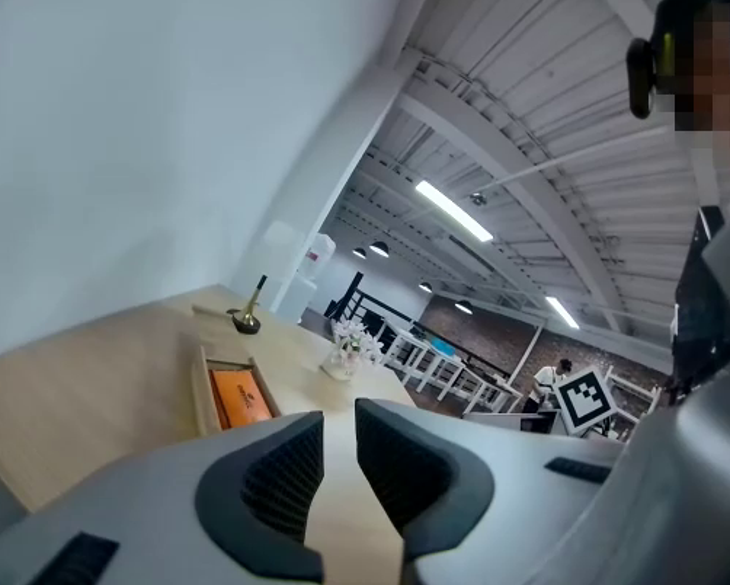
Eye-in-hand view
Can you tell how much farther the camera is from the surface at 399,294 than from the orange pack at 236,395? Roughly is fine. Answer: My estimate is 4.4 m.
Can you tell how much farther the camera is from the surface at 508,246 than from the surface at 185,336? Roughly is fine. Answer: My estimate is 3.1 m.
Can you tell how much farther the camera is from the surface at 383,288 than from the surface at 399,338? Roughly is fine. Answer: My estimate is 1.5 m.
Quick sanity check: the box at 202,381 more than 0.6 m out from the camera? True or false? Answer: False.
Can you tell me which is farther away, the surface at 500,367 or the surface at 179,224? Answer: The surface at 500,367, I'd say.
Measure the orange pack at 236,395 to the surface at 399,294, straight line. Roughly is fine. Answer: It's about 4.5 m.
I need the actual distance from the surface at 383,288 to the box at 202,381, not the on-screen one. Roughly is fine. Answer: Around 4.5 m, point to point.
